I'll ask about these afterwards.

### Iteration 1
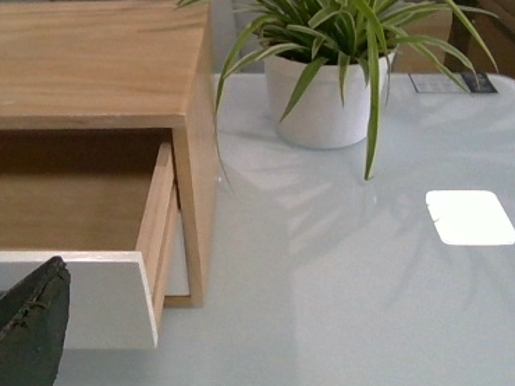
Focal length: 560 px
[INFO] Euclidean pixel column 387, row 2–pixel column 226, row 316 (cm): 42.5
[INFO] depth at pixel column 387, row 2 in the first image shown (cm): 67.1
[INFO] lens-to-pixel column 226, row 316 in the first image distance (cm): 53.3

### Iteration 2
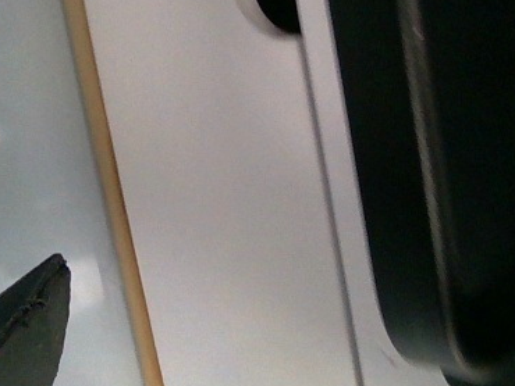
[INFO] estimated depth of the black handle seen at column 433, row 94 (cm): 8.3
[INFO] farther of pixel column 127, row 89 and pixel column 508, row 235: pixel column 127, row 89
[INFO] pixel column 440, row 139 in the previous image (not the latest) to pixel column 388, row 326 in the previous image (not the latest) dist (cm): 36.9
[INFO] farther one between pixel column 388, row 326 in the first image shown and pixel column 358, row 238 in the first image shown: pixel column 358, row 238 in the first image shown
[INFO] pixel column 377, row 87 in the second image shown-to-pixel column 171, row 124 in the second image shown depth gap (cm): 9.1
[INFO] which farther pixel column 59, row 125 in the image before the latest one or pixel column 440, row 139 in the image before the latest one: pixel column 440, row 139 in the image before the latest one
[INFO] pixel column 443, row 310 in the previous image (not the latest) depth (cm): 54.3
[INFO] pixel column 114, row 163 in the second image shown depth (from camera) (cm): 21.8
